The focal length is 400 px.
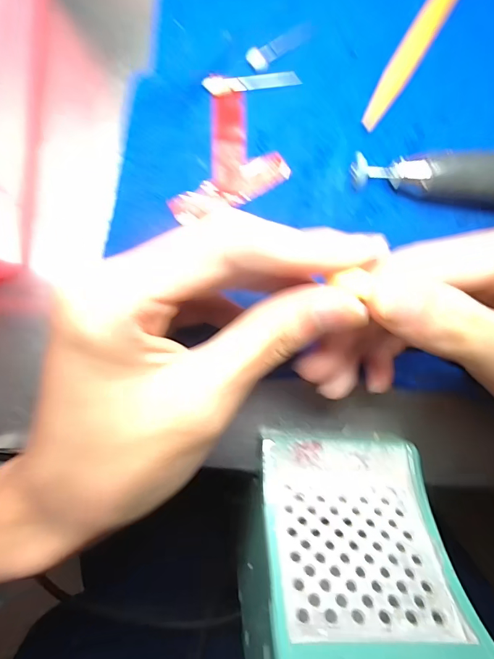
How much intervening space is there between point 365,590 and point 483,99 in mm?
245

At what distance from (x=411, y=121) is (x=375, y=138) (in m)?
0.024

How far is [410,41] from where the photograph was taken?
203mm

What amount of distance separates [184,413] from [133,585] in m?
0.261

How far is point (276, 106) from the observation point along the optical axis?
198 mm

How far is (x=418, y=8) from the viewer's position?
20.4 centimetres

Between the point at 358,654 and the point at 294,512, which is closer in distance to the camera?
the point at 358,654

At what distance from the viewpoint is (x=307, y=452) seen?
184mm

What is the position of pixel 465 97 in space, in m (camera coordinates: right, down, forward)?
(0.117, -0.124, 0.211)

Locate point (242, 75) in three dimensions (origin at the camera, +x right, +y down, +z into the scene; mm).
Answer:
(-2, -126, 196)

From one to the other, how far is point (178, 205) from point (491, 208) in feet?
0.505

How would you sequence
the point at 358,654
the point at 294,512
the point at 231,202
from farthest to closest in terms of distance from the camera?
1. the point at 231,202
2. the point at 294,512
3. the point at 358,654

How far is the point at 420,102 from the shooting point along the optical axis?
8.14 inches

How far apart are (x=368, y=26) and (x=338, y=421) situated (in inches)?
8.03

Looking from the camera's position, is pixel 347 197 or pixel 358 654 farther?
pixel 347 197

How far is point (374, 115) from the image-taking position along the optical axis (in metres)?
0.199

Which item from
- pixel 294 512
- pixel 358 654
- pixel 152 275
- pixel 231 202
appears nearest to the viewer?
pixel 152 275

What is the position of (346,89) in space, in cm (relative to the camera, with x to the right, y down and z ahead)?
(5.1, -12.2, 20.0)

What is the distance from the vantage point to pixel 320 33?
0.205 m

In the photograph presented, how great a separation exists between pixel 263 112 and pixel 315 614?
0.712 ft

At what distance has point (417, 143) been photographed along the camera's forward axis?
205 mm

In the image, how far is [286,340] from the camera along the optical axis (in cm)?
12.6
